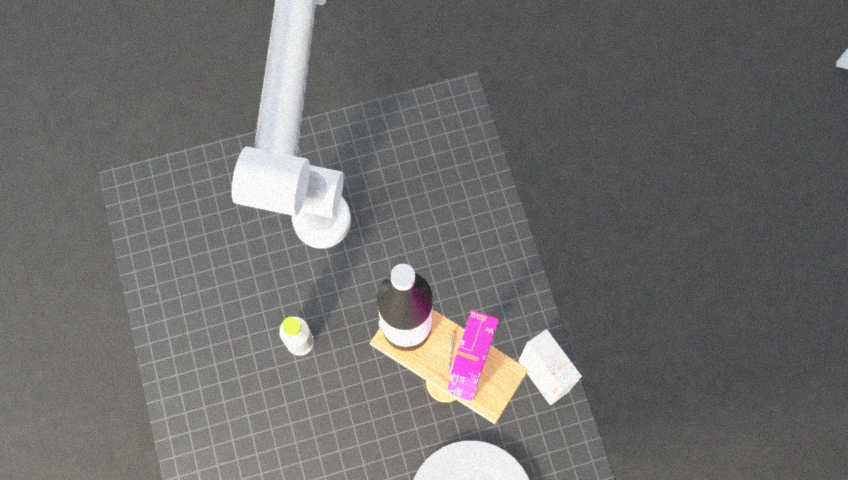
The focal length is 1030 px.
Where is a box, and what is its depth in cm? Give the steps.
Location: (549, 367)
Edges: (529, 341), (567, 392)
Size in pixels = sqrt((567 - 529)^2 + (392 - 341)^2) = 64 px
Physical size ≈ 10.1 cm
Distance = focal length * physical size / size in pixels = 1030 * 10.1 / 64 = 162.5 cm
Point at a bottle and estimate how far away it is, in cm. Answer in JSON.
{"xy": [296, 335], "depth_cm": 171.3}
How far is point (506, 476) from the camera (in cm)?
174.4
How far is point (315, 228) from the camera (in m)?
1.834
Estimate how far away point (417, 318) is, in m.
1.385
